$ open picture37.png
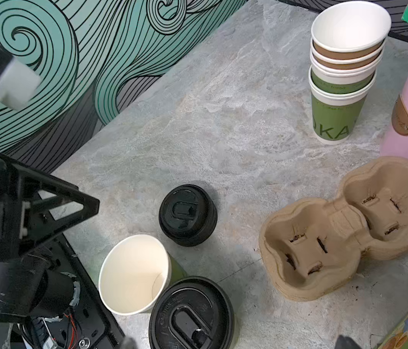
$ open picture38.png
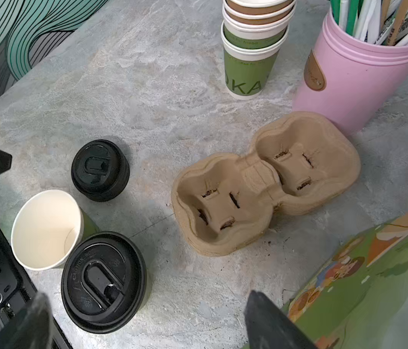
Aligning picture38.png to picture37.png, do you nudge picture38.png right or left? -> right
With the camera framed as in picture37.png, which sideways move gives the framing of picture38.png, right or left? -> right
